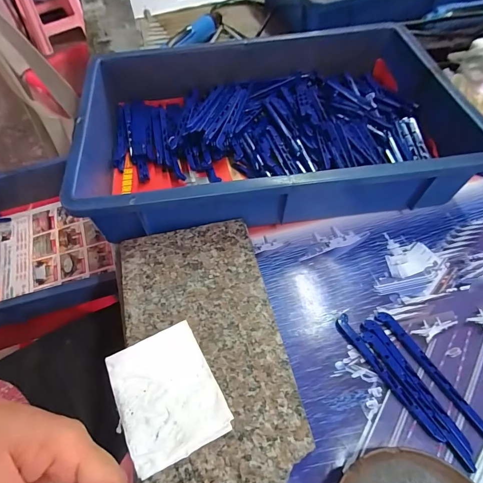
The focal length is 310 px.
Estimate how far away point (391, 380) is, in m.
0.264
